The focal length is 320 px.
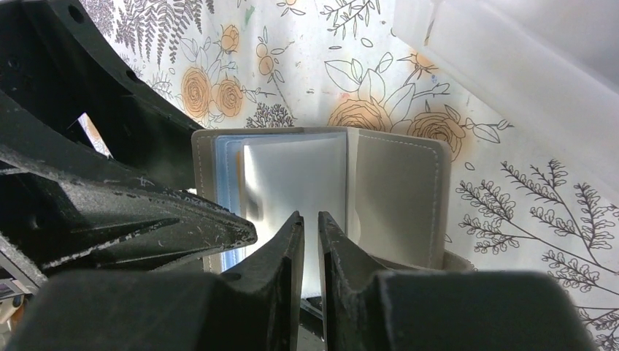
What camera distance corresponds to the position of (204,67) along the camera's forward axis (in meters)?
0.24

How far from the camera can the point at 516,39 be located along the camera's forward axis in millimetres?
90

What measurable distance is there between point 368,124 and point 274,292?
115 millimetres

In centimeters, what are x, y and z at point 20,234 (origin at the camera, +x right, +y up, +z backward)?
(-10.2, -1.9, -10.9)

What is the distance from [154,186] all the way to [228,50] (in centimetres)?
13.3

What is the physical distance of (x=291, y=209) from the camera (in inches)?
6.19

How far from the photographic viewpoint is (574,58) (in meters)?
0.11

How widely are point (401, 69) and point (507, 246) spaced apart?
0.310 ft

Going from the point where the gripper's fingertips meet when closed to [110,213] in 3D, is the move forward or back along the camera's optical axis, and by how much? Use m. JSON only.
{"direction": "back", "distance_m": 0.027}

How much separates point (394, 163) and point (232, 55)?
0.463 feet

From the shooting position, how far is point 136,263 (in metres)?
0.14

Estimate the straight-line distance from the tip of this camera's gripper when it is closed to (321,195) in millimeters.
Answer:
16

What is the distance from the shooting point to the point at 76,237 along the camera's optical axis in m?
0.12

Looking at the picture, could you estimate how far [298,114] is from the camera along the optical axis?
193mm

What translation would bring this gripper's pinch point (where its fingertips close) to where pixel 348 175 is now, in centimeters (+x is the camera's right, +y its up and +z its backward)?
(1.9, 2.0, -1.5)

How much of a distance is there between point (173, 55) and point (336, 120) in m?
0.17

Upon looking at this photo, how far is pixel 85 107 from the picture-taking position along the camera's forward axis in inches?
5.98

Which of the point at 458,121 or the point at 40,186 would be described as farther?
the point at 458,121

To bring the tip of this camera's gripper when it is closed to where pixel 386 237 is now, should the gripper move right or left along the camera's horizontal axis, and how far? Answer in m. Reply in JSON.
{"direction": "right", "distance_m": 0.036}

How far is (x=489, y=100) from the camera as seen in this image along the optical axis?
10.8 cm

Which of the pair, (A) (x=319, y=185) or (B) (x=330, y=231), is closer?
(B) (x=330, y=231)

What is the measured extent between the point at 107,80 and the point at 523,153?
0.18 m

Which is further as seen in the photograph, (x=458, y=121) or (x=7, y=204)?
(x=458, y=121)

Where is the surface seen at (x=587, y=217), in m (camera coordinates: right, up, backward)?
(0.106, -0.015, -0.120)

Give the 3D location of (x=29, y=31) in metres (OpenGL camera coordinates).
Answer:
(-0.116, 0.060, -0.128)

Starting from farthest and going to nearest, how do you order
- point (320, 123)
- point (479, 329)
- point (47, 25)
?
point (320, 123) → point (47, 25) → point (479, 329)

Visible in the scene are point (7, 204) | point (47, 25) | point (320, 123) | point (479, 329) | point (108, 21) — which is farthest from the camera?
point (108, 21)
